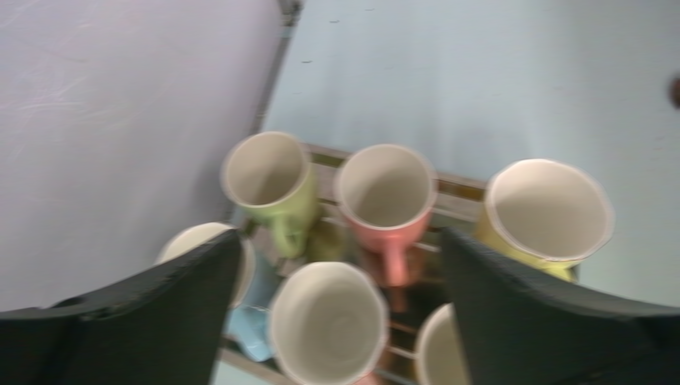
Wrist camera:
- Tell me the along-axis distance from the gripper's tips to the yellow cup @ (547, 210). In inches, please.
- 3.7in or so.
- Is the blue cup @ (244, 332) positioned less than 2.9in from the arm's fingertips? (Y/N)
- N
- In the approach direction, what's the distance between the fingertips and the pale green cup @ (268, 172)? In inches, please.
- About 6.9in.
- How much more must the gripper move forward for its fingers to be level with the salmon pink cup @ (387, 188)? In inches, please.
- 5.9in more.
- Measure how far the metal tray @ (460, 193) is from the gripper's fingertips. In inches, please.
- Close to 10.6in.
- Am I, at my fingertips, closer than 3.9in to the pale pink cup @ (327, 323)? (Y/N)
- N
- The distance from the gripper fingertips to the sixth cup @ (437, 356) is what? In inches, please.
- It measures 8.8in.
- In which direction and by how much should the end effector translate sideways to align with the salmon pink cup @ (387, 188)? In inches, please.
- Probably 1.9in right.
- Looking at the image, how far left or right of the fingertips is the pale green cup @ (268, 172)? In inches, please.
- Probably 3.1in left.
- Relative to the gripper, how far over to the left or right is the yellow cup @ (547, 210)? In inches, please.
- Around 6.9in right.
